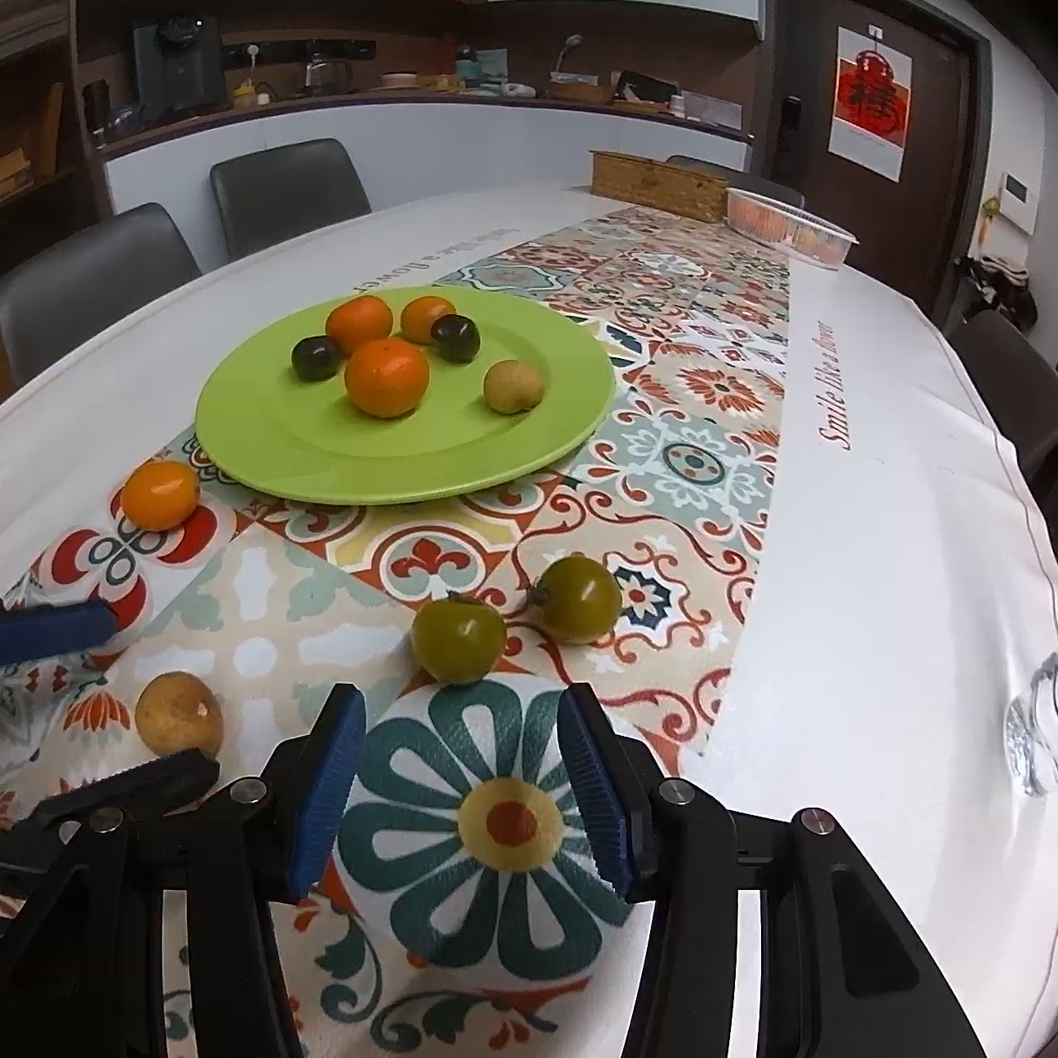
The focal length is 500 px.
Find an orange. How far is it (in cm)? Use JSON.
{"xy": [388, 371], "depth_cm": 21.6}
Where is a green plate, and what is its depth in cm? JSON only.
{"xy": [289, 437], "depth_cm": 22.7}
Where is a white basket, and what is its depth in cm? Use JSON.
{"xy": [764, 220], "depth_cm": 59.1}
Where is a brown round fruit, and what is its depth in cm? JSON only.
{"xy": [175, 713], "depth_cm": 12.3}
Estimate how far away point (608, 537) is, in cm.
19.3
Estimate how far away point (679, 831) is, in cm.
6.7
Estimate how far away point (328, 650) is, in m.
0.16
